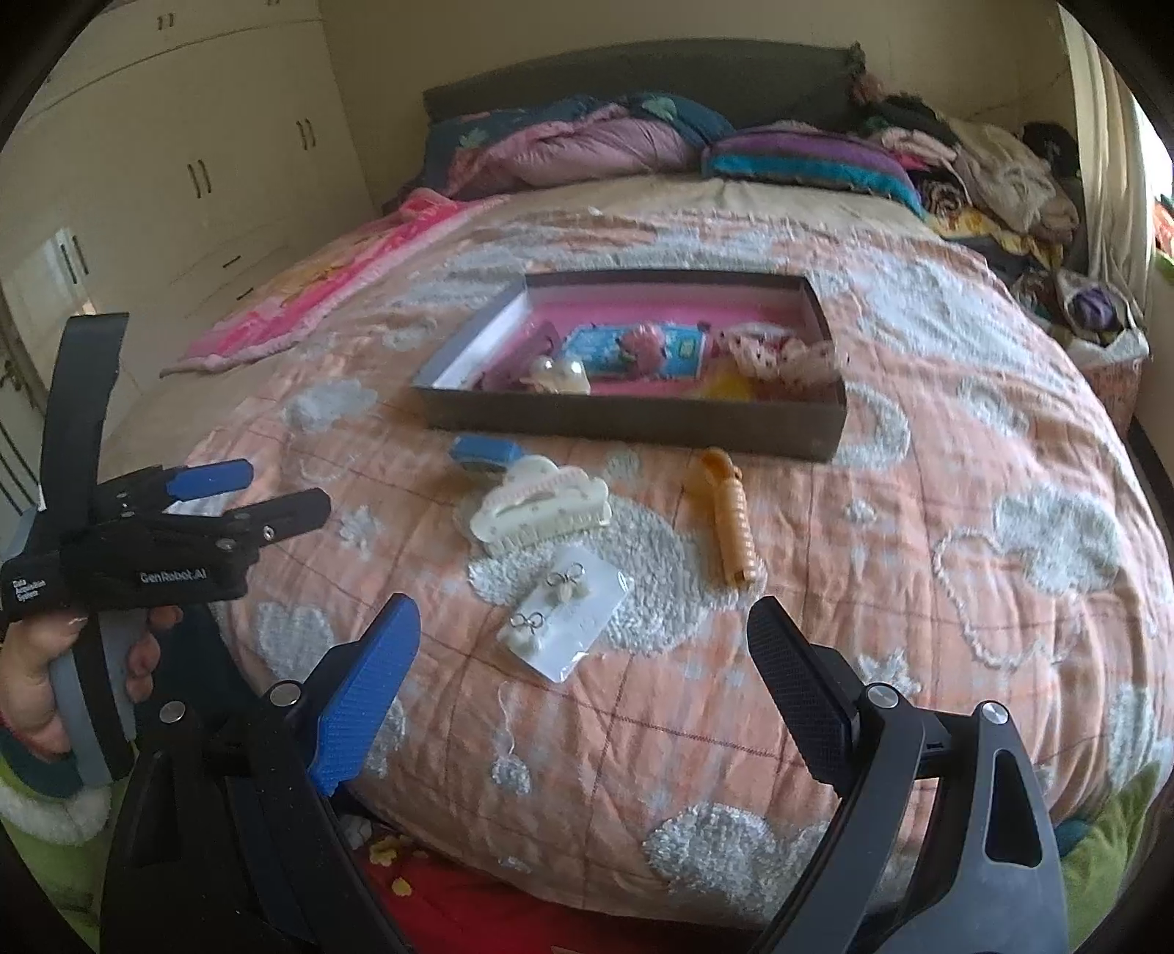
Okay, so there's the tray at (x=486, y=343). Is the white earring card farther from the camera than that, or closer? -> Closer
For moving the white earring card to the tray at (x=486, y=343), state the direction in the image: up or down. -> Up
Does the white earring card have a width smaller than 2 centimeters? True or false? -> False
